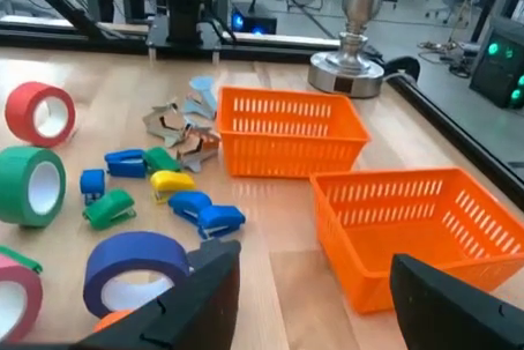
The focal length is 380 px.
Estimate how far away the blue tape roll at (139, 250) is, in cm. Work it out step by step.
Physical size ≈ 5.7 cm
Edge pixels: (85, 281), (185, 256)
Size in pixels = √((185 − 85)² + (281 − 256)²) = 103 px
Distance = focal length × physical size / size in pixels = 380 × 5.7 / 103 = 21.0 cm
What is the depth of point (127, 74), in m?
0.567
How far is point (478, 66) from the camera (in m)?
3.269
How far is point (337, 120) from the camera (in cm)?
45.3
